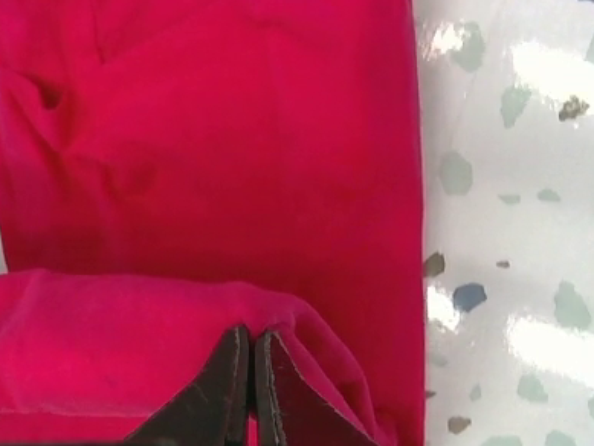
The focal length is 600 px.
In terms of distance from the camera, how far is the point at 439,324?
270 mm

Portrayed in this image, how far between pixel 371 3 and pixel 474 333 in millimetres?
144

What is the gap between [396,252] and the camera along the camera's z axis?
0.255m

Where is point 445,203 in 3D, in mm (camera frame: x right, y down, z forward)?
(62, -8, 258)

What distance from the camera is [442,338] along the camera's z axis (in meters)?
0.271

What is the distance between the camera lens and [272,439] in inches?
3.12

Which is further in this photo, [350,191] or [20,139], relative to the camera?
[20,139]

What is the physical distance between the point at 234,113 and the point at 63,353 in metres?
0.130

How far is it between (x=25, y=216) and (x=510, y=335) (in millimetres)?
242

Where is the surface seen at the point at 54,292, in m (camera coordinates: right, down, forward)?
(-0.077, 0.022, 0.184)

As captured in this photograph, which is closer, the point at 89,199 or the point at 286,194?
the point at 286,194

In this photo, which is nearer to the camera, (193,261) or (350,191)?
(350,191)

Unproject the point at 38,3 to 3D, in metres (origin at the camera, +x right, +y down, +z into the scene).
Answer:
(-0.117, -0.099, 0.273)

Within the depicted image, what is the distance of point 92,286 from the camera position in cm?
18.0

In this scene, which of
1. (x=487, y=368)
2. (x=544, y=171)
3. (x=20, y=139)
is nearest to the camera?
(x=544, y=171)

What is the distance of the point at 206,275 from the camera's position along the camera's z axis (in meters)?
0.282

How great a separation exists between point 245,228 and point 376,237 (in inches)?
2.35

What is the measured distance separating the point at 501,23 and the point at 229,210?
133 millimetres

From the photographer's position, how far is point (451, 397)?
0.907ft

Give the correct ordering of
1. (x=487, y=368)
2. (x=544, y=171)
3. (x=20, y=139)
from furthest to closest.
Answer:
(x=20, y=139) > (x=487, y=368) > (x=544, y=171)

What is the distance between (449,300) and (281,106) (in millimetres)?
111

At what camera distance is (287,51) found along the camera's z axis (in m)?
0.249

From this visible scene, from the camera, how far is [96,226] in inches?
11.51
